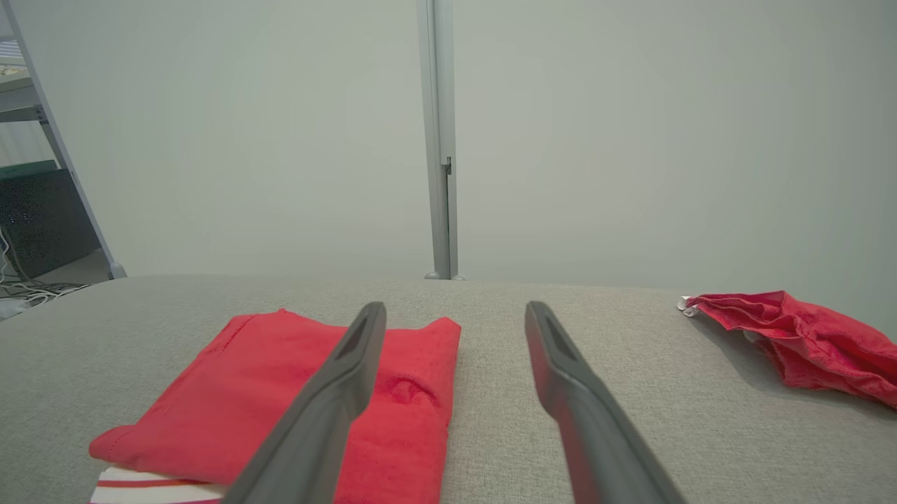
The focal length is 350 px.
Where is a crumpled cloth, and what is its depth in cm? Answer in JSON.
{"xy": [798, 339], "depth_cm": 24.2}
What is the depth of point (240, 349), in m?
0.278
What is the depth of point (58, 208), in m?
1.557
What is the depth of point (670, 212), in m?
0.655
